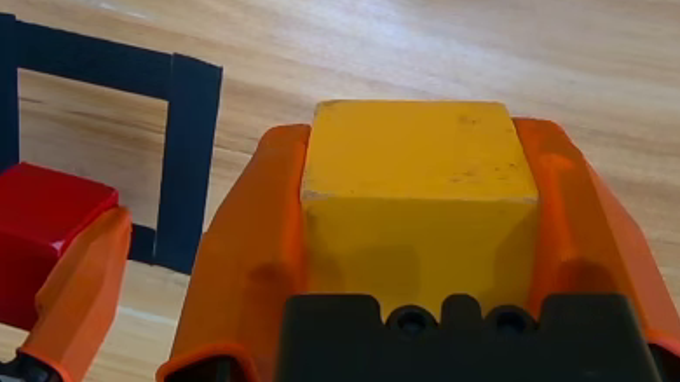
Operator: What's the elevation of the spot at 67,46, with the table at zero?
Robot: 0.0 cm
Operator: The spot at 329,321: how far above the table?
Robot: 17.9 cm
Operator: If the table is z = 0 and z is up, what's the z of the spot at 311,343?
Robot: 18.2 cm
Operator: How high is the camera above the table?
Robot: 23.8 cm
